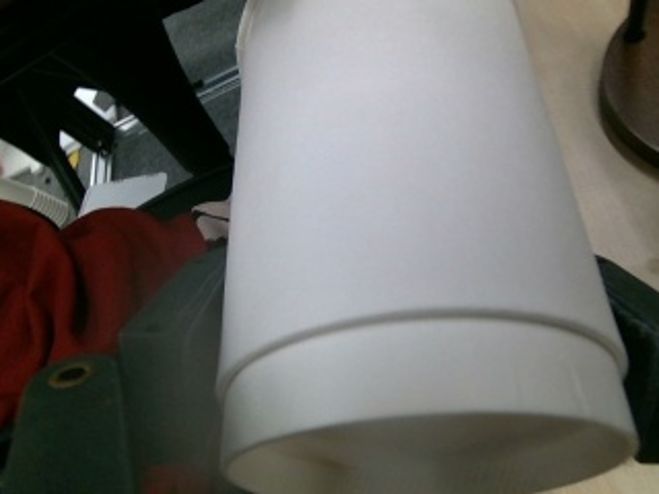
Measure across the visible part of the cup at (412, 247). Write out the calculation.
Real size ~ 5.5 cm
Endpoints: (229, 247), (590, 247)
Size in the image = 590 - 229 = 361 px
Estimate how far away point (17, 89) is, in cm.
115.3
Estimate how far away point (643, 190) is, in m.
0.183
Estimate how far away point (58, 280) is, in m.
0.285
